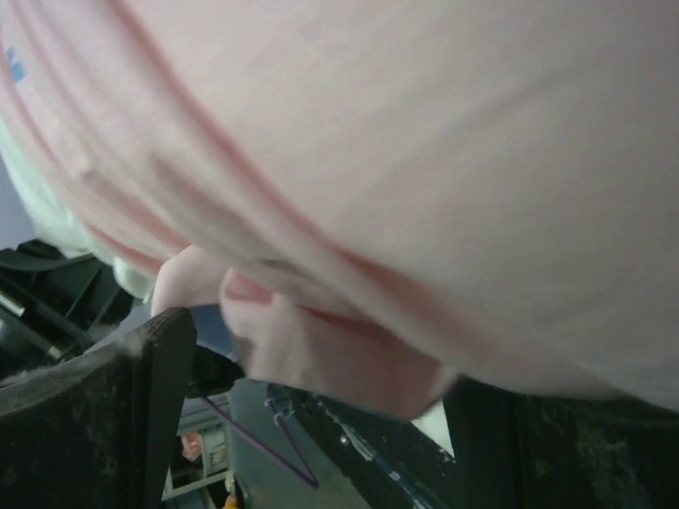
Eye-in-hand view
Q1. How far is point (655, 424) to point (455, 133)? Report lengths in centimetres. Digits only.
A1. 3.9

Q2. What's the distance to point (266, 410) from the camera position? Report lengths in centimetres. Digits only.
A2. 68.5

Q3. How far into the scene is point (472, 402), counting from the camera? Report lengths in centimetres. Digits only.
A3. 10.6

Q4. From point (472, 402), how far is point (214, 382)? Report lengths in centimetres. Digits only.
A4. 48.0

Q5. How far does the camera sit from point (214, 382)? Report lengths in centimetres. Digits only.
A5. 53.7

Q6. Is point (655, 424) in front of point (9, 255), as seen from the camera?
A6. Yes.

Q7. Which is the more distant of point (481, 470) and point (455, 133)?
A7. point (481, 470)

